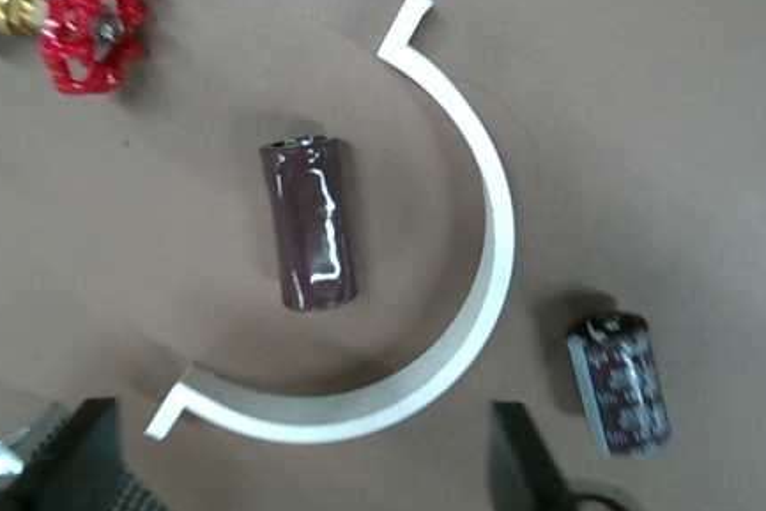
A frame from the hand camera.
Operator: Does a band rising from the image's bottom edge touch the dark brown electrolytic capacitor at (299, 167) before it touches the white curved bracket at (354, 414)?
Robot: no
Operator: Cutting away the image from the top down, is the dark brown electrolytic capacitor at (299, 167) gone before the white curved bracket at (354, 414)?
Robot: yes
